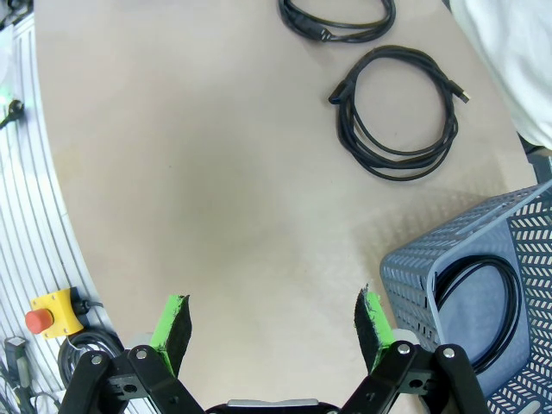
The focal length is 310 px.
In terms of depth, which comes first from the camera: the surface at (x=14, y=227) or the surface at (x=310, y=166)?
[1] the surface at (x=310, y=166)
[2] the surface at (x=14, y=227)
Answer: [1] the surface at (x=310, y=166)
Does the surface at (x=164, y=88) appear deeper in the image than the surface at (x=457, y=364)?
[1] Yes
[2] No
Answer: [1] Yes
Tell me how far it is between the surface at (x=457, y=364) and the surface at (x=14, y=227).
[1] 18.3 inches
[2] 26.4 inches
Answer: [2] 26.4 inches
